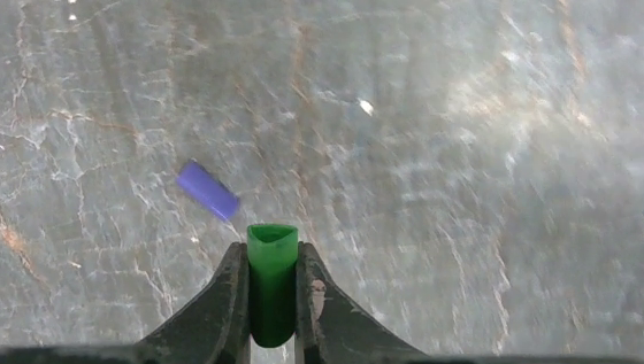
larger camera distance the green cap at 271,272 or the point at 414,330 ... the point at 414,330
the point at 470,194 ↔ the green cap at 271,272 distance ... 5.0 inches
foreground pick, the point at 323,319 vs the point at 68,132 ... the point at 323,319
which nearer the point at 82,72 vs the point at 484,322 ... the point at 82,72
the point at 470,194 depth from viewpoint ... 8.8 inches
the point at 407,337 camera distance ... 10.1 inches
